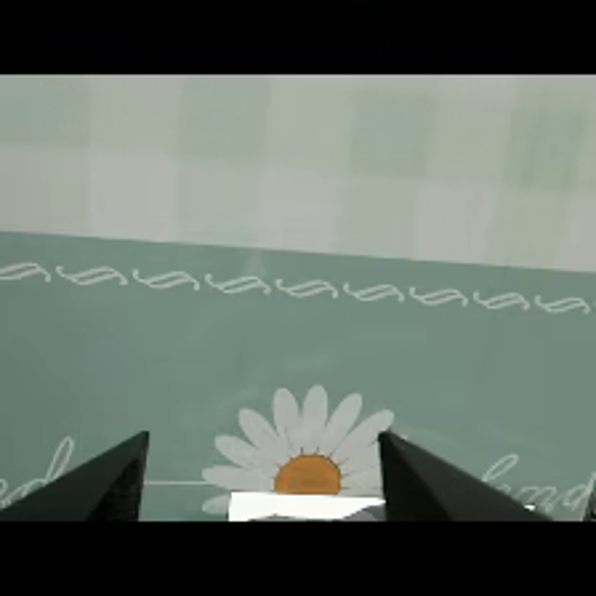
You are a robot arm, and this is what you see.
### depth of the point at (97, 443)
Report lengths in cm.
33.4

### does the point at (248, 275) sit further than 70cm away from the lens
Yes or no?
No

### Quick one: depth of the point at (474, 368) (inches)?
13.6

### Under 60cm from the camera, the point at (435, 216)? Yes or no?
Yes

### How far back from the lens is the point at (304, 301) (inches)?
12.7

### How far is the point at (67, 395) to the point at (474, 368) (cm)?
22.5

